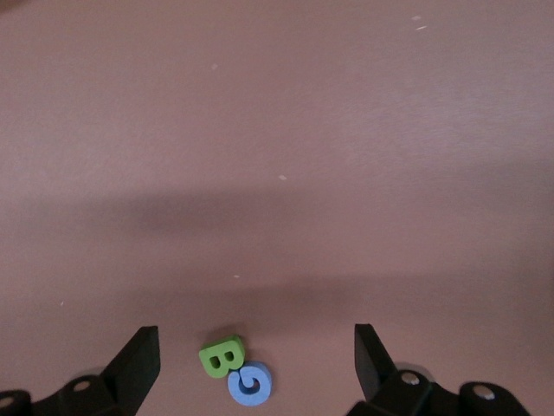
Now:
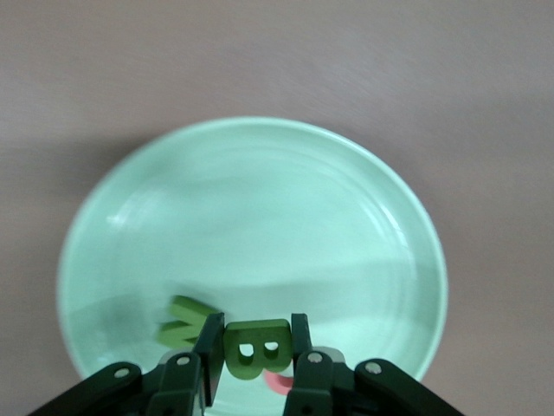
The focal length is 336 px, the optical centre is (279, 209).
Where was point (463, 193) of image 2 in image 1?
out of view
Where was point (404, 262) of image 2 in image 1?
out of view
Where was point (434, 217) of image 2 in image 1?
out of view
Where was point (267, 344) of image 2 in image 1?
moved
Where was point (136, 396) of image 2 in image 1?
on the gripper
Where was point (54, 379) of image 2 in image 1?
[523, 340]
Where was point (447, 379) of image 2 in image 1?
out of view
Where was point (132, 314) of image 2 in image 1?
out of view
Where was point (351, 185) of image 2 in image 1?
out of view
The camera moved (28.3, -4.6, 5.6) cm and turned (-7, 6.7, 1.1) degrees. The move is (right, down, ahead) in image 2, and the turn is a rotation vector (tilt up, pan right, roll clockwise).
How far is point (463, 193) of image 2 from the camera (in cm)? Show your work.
Match in image 1: out of view, so can't triangulate
Depth ≈ 18.8 cm
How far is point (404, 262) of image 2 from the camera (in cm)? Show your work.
Match in image 1: out of view, so can't triangulate
Depth ≈ 18.7 cm
